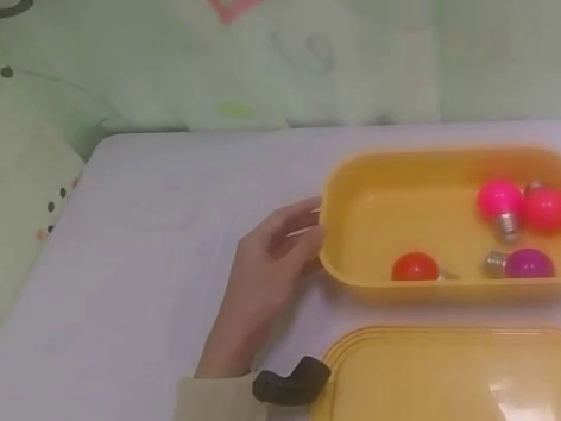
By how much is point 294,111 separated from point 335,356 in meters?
0.319

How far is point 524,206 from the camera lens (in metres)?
0.543

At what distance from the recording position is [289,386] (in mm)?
473

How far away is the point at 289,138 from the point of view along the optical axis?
0.716m

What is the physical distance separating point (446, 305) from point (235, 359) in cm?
18.7

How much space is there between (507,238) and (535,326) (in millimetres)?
91

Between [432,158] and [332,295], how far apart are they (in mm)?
192

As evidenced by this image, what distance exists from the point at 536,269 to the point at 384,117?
0.272m

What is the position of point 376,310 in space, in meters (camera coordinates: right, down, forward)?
(0.088, 0.100, 0.538)

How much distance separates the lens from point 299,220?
53.7cm

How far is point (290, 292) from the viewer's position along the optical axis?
506 millimetres

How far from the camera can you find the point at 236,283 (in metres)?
0.495

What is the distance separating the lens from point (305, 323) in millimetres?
546

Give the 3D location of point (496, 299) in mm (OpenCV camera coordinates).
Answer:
(191, 88, 506)

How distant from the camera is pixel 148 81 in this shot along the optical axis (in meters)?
0.693

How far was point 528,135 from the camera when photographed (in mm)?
617

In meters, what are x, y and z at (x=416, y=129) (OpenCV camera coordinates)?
(0.158, -0.104, 0.661)
